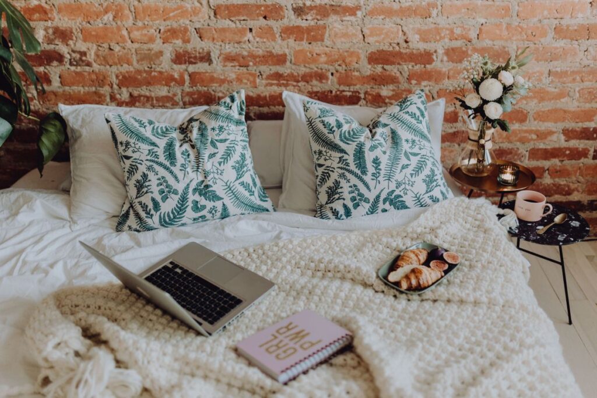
farther from camera: the green fern patterned throw pillow located at (x=187, y=168) or the open laptop located at (x=193, y=286)?
Answer: The green fern patterned throw pillow is the farther one.
dist the flower bouquet located at (x=488, y=105) to the pink notebook located at (x=294, y=345)?
Answer: Roughly 1.08 metres in a straight line.
